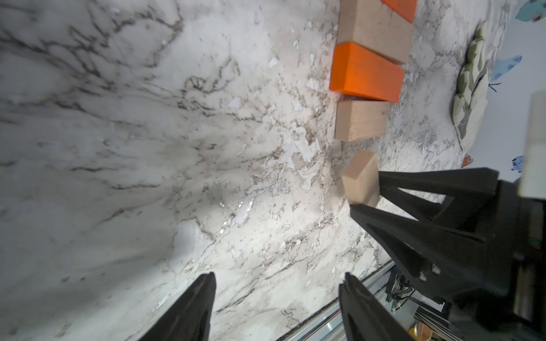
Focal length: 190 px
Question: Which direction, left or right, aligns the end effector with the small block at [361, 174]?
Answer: Should be right.

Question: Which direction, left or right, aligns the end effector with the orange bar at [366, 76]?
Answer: Should be right.

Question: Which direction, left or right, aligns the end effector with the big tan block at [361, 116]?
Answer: Should be right.

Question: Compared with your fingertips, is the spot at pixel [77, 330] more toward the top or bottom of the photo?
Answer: The spot at pixel [77, 330] is nearer the bottom of the photo than the fingertips.

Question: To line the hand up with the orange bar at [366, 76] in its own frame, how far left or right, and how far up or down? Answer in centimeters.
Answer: It's 7.0 centimeters right and 8.4 centimeters up.

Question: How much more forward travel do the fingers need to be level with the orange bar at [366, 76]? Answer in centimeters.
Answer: About 10.0 centimeters along the axis.

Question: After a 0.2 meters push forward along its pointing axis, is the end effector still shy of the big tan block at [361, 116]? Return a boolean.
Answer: false

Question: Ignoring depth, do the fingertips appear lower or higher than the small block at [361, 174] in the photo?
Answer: The fingertips are lower in the photo.

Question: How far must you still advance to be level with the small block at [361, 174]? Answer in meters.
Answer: 0.067 meters along the approach axis.

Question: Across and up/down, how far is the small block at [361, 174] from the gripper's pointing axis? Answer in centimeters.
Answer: Move 6.5 centimeters right and 2.2 centimeters up.

